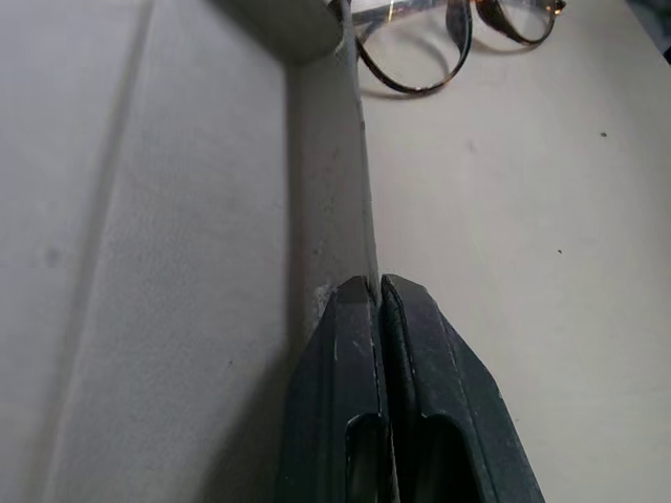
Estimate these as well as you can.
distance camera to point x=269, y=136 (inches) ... 5.3
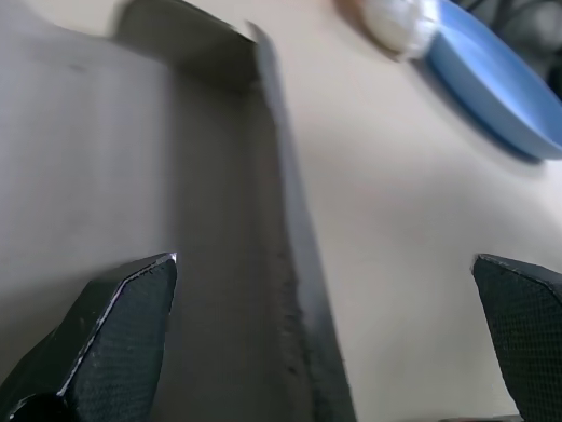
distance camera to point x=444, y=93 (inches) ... 13.4
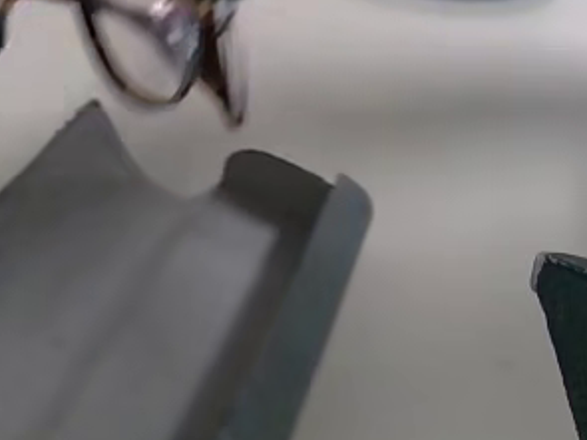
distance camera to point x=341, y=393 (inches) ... 9.8
